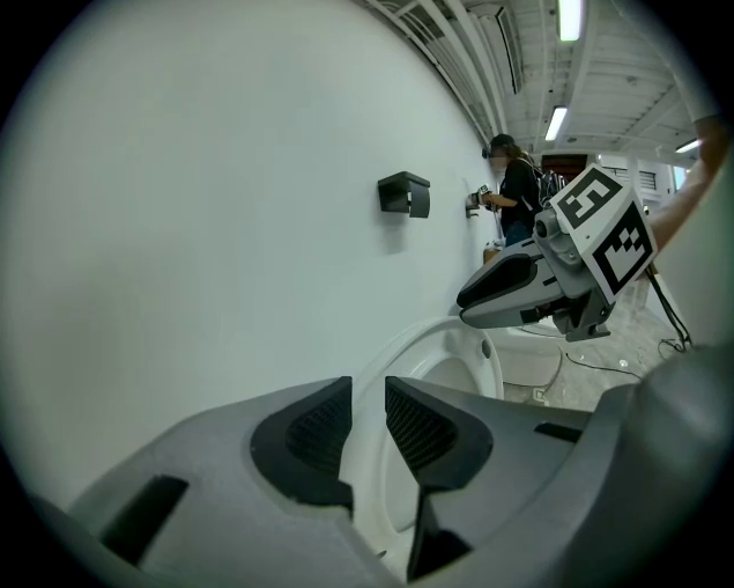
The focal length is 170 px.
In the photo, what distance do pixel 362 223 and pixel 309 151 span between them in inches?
9.44

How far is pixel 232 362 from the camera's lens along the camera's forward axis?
0.930ft

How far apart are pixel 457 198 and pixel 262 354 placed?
1416mm

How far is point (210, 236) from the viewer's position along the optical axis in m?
0.24

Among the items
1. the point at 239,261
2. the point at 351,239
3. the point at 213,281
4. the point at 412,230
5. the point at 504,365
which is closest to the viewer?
the point at 213,281

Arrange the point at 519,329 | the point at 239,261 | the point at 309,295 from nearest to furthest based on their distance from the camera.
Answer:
the point at 239,261 → the point at 309,295 → the point at 519,329

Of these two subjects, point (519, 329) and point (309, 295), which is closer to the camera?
point (309, 295)

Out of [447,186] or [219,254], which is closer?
[219,254]

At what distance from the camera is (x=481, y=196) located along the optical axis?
1.16m

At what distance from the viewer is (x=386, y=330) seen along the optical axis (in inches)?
24.76

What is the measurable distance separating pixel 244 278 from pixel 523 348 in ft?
4.11

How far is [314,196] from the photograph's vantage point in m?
0.37

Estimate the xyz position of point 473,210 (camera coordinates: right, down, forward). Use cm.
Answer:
(95.4, -75.0, 134.3)

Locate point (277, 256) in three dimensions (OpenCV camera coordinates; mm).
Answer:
(-184, -78, 335)

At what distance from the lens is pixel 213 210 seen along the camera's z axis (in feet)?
0.76

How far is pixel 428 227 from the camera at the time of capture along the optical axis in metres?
0.79

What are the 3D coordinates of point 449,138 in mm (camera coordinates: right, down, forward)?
(623, -1173, 988)

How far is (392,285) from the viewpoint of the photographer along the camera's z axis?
2.042ft

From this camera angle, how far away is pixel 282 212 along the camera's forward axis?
327mm

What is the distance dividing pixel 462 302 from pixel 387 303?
431mm

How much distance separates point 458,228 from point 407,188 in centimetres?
86.4

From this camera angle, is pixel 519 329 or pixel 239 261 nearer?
pixel 239 261

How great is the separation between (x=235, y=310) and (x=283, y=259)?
0.463ft
